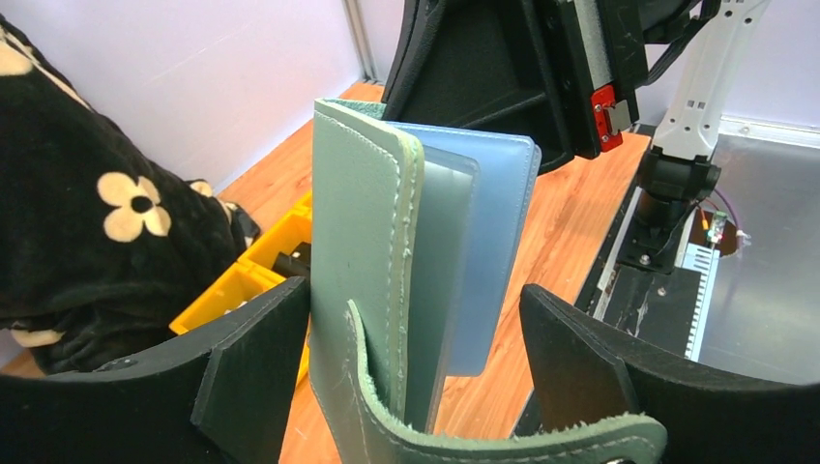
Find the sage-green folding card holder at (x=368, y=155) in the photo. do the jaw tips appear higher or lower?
lower

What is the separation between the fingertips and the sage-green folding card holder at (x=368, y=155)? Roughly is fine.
74 millimetres

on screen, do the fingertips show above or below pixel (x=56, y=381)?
above

